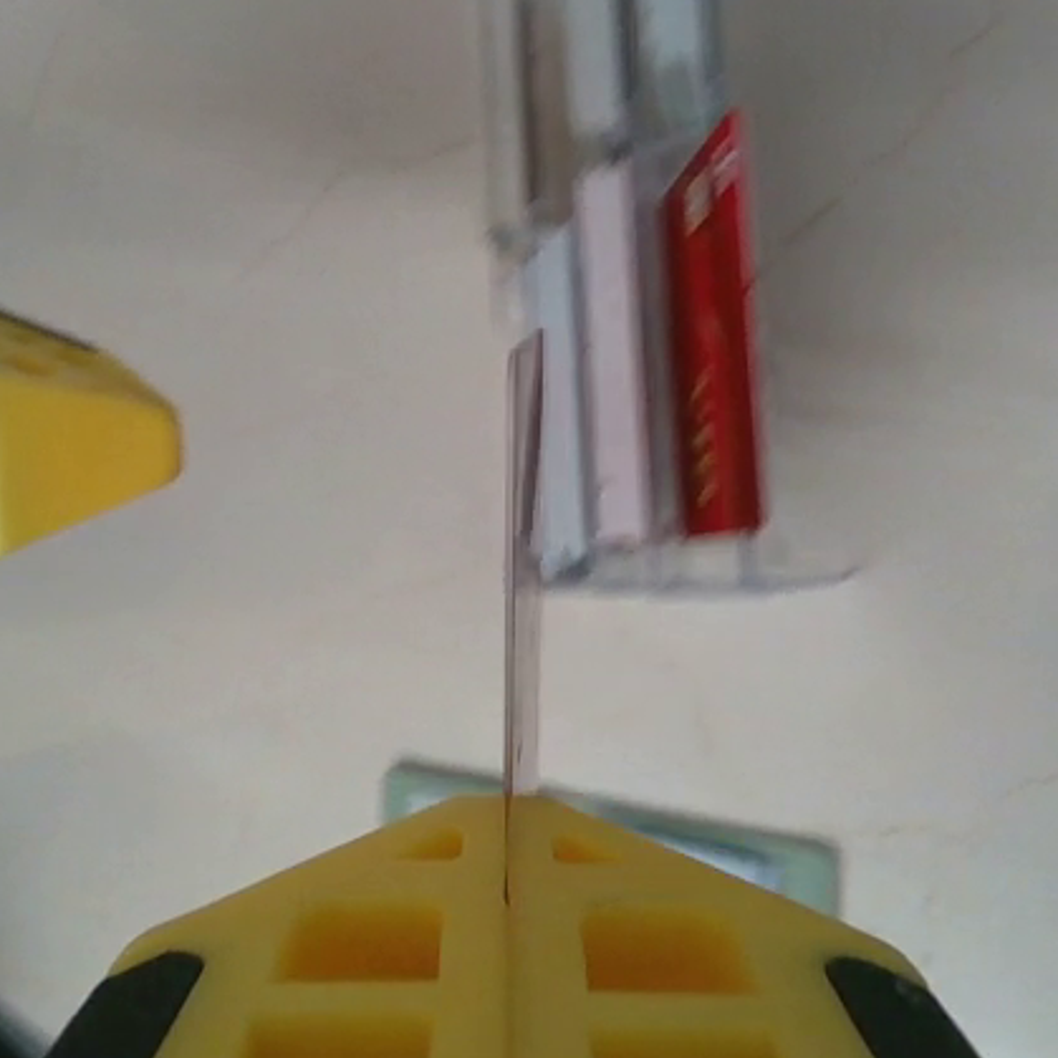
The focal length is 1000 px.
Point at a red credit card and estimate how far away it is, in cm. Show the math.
Position in the image: (700, 210)
Edge pixels: (701, 149), (725, 532)
Size in pixels = sqrt((725 - 701)^2 + (532 - 149)^2) = 384 px
Actual size: about 8.1 cm
Distance from the camera = focal length * actual size / size in pixels = 1000 * 8.1 / 384 = 21.1 cm
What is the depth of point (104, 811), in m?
0.45
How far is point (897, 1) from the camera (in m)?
0.29
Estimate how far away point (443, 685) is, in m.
0.36
